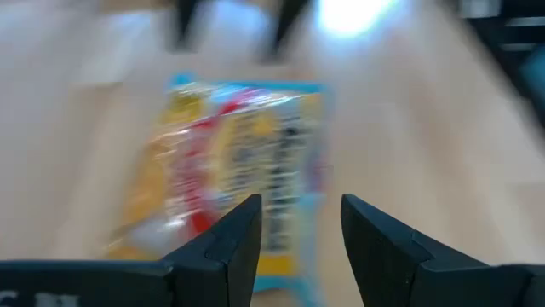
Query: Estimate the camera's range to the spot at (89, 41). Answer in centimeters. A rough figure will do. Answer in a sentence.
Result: The camera is 27 centimeters from the spot at (89, 41).
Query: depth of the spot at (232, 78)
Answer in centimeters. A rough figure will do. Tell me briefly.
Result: Depth: 24 centimeters.
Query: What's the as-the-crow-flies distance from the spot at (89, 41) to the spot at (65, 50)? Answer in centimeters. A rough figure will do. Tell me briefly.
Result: 2 centimeters
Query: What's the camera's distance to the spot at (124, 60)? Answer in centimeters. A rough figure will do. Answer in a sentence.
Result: It's about 25 centimeters away.
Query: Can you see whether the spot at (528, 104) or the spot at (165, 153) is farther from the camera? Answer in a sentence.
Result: I think the spot at (528, 104).
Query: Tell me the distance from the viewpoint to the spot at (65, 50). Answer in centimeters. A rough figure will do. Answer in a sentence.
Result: It's 26 centimeters away.
